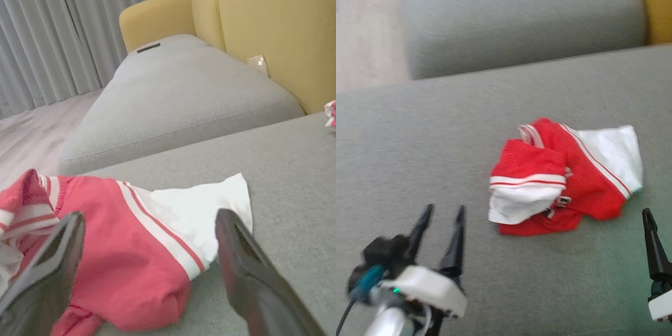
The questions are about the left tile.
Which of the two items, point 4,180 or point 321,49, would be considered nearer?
point 321,49

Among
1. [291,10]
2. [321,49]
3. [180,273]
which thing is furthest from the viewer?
[291,10]

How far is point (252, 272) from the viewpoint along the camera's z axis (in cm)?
8.1

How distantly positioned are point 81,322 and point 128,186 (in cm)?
12.4

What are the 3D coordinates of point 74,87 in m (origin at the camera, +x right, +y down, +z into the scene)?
(-1.118, -0.955, 3.878)

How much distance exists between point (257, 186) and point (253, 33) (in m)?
0.864

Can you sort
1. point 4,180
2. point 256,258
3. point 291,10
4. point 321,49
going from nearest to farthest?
1. point 256,258
2. point 321,49
3. point 291,10
4. point 4,180

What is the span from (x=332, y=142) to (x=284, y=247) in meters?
0.180

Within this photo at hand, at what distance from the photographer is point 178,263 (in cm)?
20.6

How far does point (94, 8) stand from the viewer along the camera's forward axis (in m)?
3.563

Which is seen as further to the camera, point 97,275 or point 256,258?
point 97,275

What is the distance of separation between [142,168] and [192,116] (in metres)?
0.305

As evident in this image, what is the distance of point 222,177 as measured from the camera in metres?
0.346

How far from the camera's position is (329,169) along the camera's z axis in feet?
1.032

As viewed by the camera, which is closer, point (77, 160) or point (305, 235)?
point (305, 235)

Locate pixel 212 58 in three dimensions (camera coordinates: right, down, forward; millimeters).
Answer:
(158, -389, 1206)

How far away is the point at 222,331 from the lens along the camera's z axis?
0.191m

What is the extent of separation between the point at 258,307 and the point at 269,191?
9.44 inches

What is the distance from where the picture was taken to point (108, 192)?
27.0 centimetres

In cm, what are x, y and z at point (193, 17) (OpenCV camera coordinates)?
(19.5, -115.6, 261.8)

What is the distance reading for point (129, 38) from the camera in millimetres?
2890

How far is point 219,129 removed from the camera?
68.2cm

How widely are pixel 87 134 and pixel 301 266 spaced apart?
653 mm
